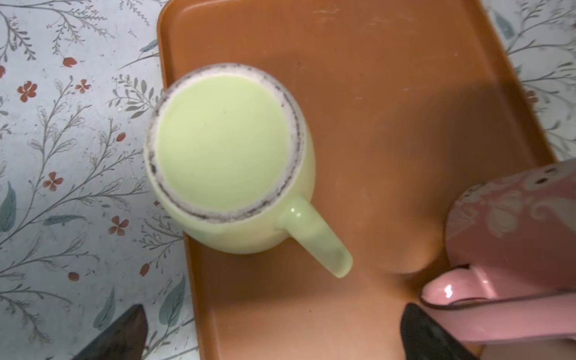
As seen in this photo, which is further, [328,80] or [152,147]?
[328,80]

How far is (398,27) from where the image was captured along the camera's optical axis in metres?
0.228

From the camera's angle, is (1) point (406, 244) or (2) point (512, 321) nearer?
(2) point (512, 321)

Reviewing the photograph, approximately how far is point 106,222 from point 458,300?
24.5 cm

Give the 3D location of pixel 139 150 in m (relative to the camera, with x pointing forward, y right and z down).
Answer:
(0.198, -0.116, -0.022)

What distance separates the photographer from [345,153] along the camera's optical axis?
0.203 metres

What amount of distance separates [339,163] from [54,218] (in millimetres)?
215

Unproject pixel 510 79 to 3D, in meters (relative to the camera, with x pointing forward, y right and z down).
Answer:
(0.215, 0.175, -0.075)

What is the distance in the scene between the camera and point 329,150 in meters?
0.202

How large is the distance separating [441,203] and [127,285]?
231mm

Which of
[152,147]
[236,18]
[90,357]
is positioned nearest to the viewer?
[90,357]

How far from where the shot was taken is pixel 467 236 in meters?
0.173

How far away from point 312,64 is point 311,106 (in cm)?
3.5

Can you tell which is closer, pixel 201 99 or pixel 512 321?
pixel 201 99

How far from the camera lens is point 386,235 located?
0.193 metres

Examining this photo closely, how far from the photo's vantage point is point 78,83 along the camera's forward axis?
0.674 ft

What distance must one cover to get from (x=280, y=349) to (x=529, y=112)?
243mm

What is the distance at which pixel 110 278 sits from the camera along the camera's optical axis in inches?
7.06

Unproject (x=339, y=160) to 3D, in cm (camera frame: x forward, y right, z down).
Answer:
(20.1, 3.8, -1.4)

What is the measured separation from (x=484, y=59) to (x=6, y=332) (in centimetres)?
40.5

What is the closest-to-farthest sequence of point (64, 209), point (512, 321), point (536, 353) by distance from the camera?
point (512, 321) < point (536, 353) < point (64, 209)

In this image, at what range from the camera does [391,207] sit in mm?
197

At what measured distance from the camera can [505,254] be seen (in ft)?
0.481
